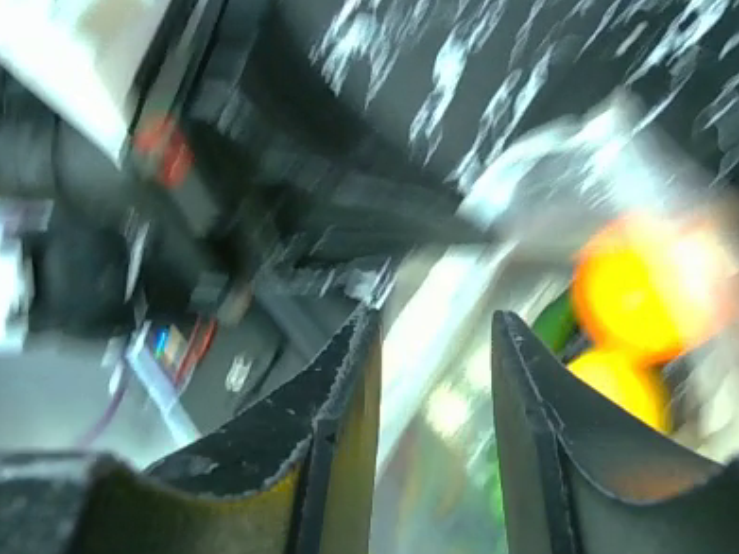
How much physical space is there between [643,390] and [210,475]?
1.127 feet

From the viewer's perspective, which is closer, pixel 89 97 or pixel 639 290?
pixel 89 97

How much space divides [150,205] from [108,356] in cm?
45.8

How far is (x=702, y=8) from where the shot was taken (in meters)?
0.39

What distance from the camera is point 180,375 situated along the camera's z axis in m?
0.60

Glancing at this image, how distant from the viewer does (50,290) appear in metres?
0.46

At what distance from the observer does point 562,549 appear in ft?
0.21

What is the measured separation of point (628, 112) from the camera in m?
0.41

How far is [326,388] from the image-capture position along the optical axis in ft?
0.34

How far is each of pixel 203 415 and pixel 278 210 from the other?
15.09 inches

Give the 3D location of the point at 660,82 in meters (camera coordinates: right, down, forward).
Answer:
(0.167, -0.111, 0.403)

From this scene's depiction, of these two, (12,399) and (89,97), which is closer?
(89,97)

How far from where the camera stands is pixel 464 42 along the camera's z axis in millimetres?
476

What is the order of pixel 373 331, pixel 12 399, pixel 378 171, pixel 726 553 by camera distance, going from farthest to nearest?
pixel 12 399 > pixel 378 171 > pixel 373 331 > pixel 726 553

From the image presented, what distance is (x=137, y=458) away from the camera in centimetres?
62.7

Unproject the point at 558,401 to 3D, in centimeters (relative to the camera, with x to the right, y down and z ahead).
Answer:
(2.4, 1.6, 9.4)

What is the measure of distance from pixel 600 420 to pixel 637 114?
1.199ft

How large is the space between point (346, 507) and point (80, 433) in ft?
2.06

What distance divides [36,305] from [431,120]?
0.27 meters

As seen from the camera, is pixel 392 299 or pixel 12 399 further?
pixel 12 399

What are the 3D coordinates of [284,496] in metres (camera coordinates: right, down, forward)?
(-0.007, 0.018, 0.063)

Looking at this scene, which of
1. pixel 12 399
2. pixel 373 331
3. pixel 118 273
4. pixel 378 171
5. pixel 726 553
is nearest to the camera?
pixel 726 553

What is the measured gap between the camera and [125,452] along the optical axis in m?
0.64
